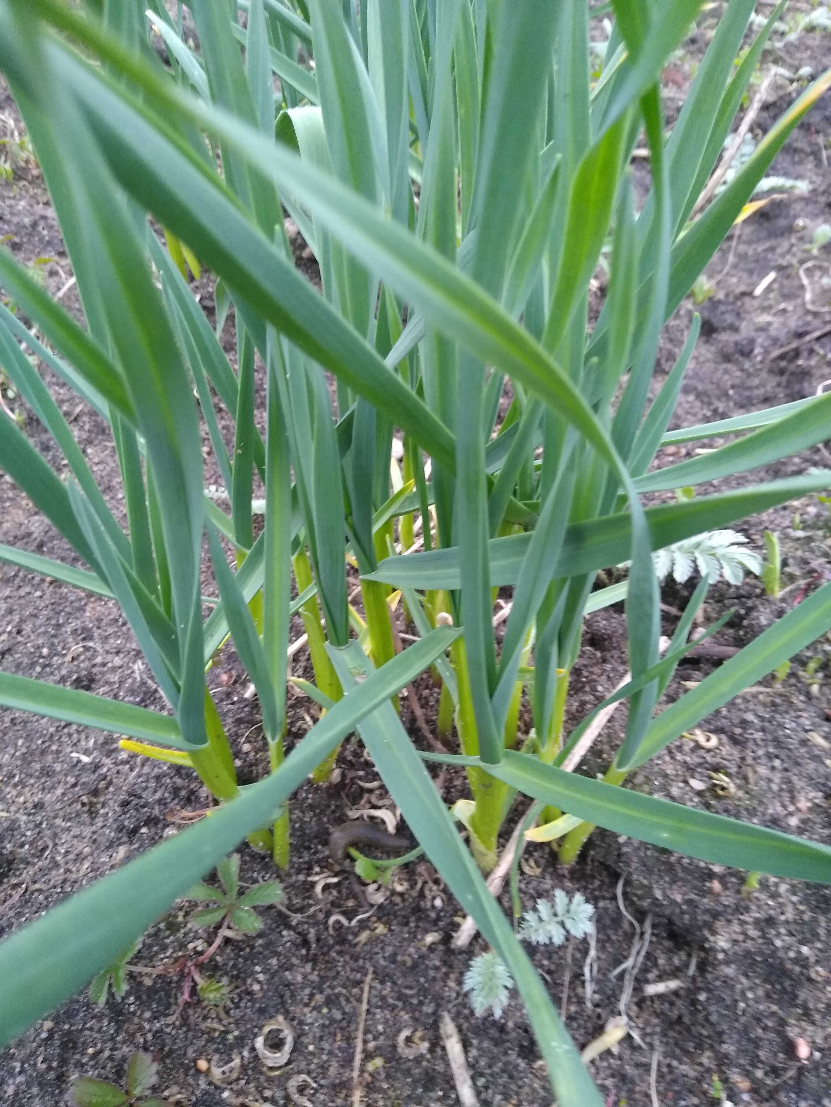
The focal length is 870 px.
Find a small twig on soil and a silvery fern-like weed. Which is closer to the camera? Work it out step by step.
Small twig on soil: at (632, 959), depth ≈ 27.8 cm
Silvery fern-like weed: at (708, 558), depth ≈ 32.0 cm
Comparison: 27.8 < 32.0
Closer: small twig on soil
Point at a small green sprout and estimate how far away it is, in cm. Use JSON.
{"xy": [233, 899], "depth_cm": 26.9}
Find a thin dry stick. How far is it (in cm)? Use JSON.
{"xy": [735, 144], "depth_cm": 55.2}
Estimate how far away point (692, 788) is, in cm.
30.5
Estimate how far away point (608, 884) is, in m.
0.293
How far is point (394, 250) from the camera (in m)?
0.122
